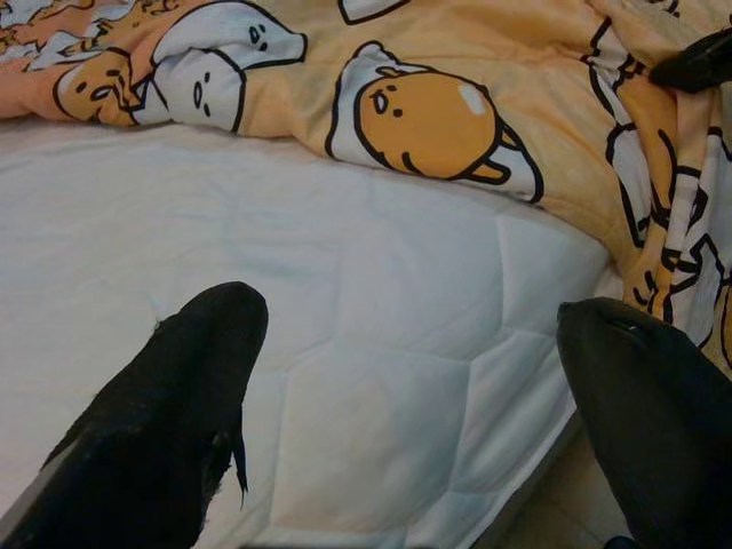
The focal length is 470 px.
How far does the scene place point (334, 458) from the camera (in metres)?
0.266

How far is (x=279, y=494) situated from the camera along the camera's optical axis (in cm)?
25.7

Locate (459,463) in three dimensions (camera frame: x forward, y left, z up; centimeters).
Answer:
(29.8, -5.7, -11.8)

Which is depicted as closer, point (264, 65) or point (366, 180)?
point (366, 180)

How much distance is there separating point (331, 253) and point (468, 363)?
120 mm

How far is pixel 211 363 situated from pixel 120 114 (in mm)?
500

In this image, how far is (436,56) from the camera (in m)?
0.436

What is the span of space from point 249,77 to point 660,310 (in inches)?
15.19

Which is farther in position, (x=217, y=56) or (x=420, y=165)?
(x=217, y=56)

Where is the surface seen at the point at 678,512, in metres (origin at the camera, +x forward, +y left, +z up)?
(0.064, -0.042, -0.032)

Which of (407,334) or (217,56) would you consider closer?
(407,334)

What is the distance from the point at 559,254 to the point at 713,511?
0.973ft

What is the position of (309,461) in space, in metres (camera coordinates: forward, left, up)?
(0.264, 0.033, -0.103)

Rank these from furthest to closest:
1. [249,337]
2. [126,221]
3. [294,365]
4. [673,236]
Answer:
[126,221], [673,236], [294,365], [249,337]

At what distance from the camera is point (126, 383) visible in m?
0.065

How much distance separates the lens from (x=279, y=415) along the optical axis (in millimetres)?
274

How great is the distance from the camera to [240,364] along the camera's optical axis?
8.8 cm

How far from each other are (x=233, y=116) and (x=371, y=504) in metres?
0.336

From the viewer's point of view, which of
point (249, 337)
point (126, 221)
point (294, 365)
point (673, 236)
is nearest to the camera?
point (249, 337)

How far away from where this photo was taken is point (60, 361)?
0.313 meters

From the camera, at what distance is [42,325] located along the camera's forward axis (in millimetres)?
337

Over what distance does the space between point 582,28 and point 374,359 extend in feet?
1.064

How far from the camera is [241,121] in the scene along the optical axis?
1.377ft
